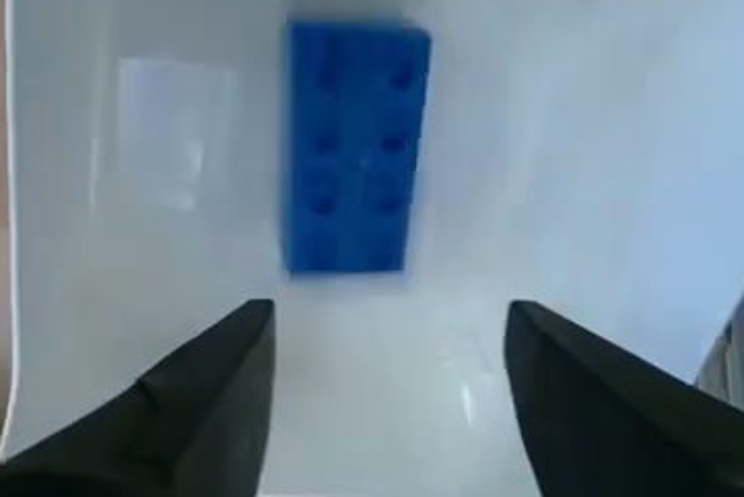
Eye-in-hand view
> Which side edge, left or right, could the white tray seen at 666,89 reach only after the longer sideways trip?
A: left
B: right
A: left
> With the least rotation, the arm should get the white tray seen at 666,89 off the edge of the image. Should the camera yaw right or left?
A: left
B: right
A: left
